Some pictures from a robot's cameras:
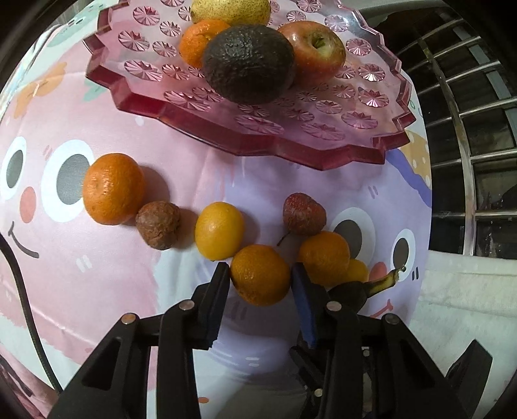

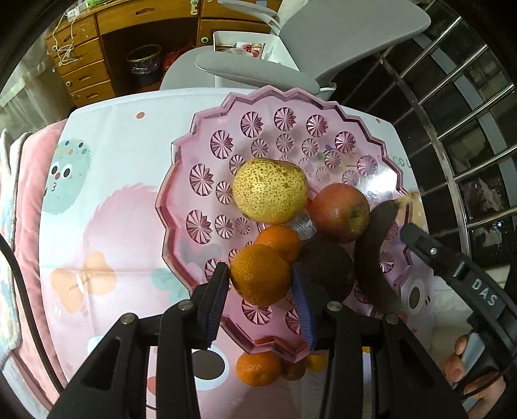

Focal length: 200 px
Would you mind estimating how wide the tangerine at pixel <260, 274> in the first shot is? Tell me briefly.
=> Looks like 3.5 centimeters.
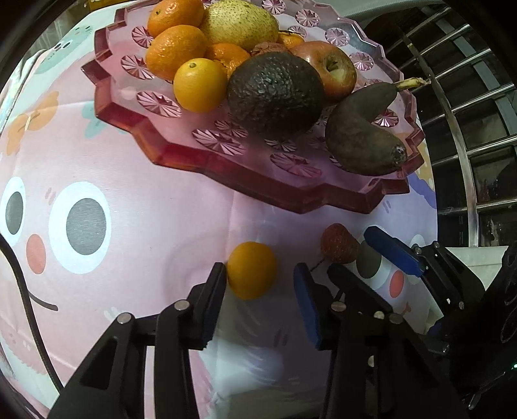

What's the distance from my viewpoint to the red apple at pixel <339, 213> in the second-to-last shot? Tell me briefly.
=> Depth: 18.0 centimeters.
